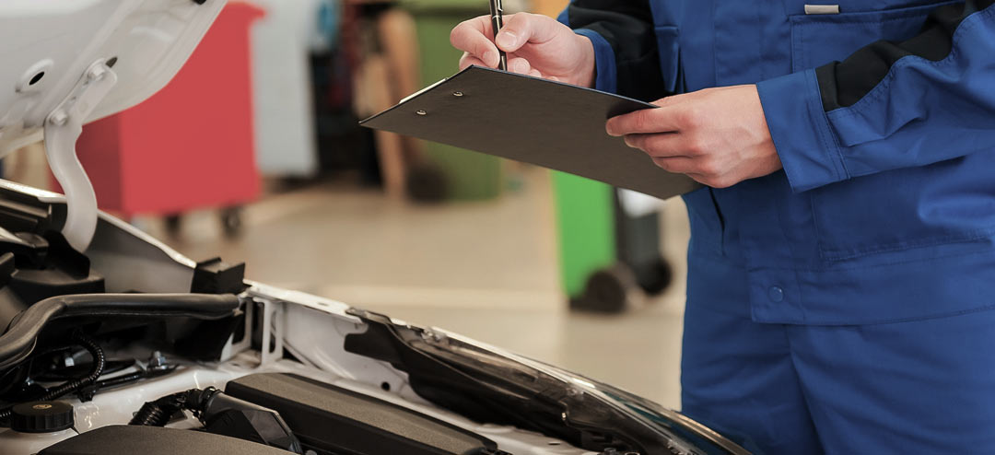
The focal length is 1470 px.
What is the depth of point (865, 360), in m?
1.336
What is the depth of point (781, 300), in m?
1.376
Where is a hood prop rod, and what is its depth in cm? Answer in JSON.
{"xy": [66, 157], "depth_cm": 142.3}
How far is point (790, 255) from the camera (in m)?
1.379
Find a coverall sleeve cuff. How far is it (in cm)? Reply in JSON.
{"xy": [801, 131], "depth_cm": 127.3}
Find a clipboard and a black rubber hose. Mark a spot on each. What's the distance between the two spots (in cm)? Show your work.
Clipboard: pixel (532, 125), depth ≈ 134.5 cm
Black rubber hose: pixel (172, 406), depth ≈ 134.4 cm
Difference in the image plane ≈ 41.8 cm
Depth difference = 134.5 - 134.4 = 0.1 cm
Straight-line distance = √(difference in the image plane² + depth difference²) = √(41.8² + 0.1²) = 41.8 cm
